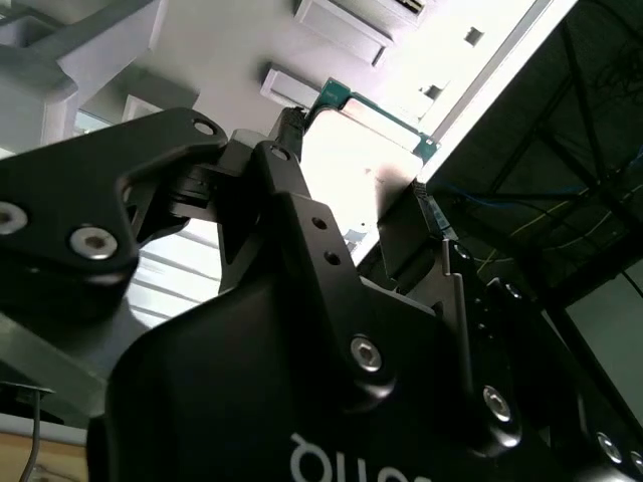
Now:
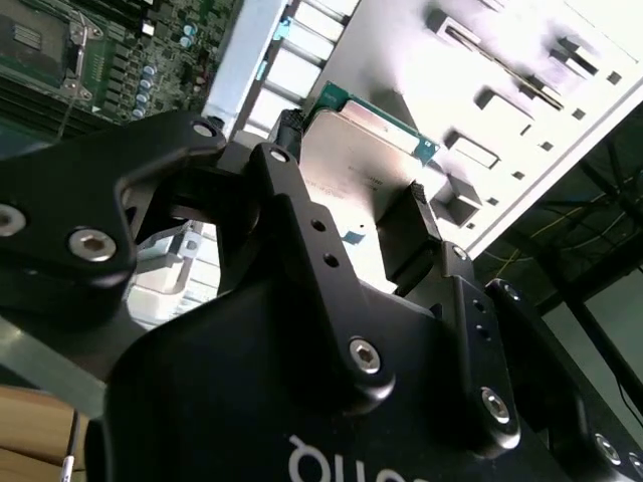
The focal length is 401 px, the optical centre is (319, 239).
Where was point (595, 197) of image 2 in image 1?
[581, 191]
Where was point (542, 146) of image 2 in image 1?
[422, 90]
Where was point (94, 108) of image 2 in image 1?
out of view
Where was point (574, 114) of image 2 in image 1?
[466, 37]
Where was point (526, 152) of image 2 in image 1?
[400, 99]
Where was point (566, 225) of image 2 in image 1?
[547, 223]
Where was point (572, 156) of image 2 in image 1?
[472, 106]
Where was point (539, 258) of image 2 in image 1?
[518, 259]
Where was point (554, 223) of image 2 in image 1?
[533, 221]
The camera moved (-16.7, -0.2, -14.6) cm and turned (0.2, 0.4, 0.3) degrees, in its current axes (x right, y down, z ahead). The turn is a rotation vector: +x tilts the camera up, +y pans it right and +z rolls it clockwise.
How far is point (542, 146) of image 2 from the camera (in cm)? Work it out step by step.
Match in image 1: (422, 90)
Lens distortion: small
Corrected for the turn = (422, 90) rotated by (-0.2, -0.4, -0.3) degrees = (418, 91)
Parallax in x = 418 - 542 = -124 px
Pixels from centre = 418 - 319 = 99 px
Depth = (focal length · move right - pixels from centre · move ahead) / parallax = (401 · (-16.7) - 99 · (-14.6)) / (-124) = (-6696.7 - (-1445.4)) / (-124) = -5251.3 / (-124) = 42.3 cm
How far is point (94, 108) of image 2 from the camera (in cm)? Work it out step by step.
Match in image 1: out of view, so can't triangulate
Depth by eye ≈ 35.2 cm
